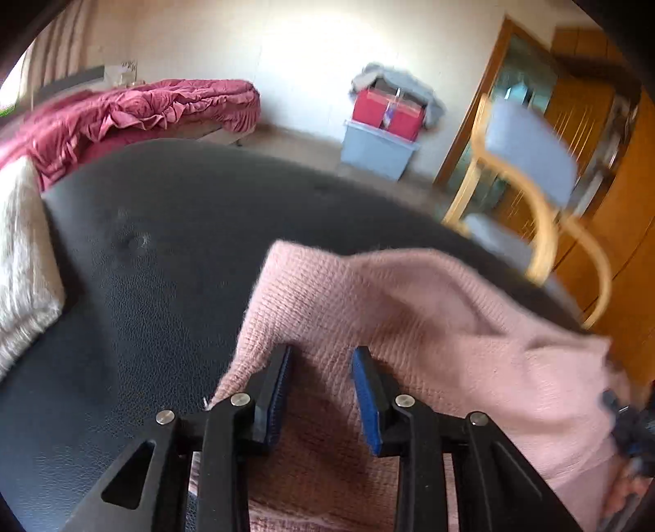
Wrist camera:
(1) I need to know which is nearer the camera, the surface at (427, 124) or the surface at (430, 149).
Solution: In the comparison between the surface at (427, 124) and the surface at (430, 149), the closer to the camera is the surface at (427, 124).
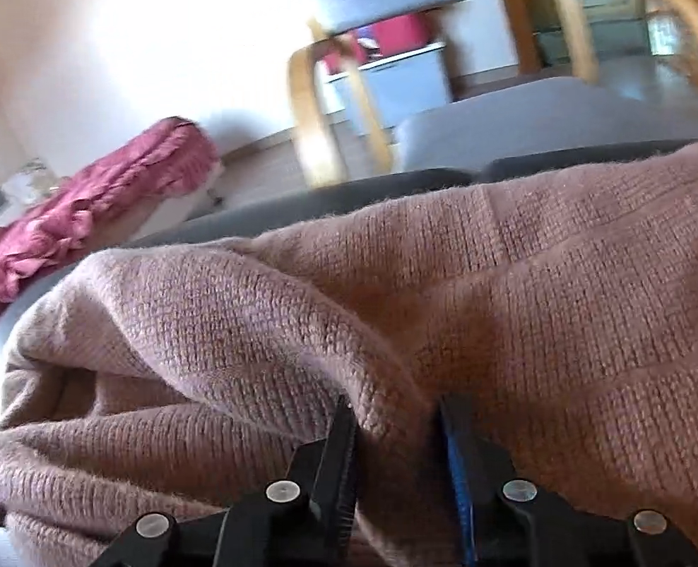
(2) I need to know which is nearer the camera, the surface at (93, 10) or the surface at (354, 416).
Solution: In the comparison between the surface at (93, 10) and the surface at (354, 416), the closer to the camera is the surface at (354, 416).
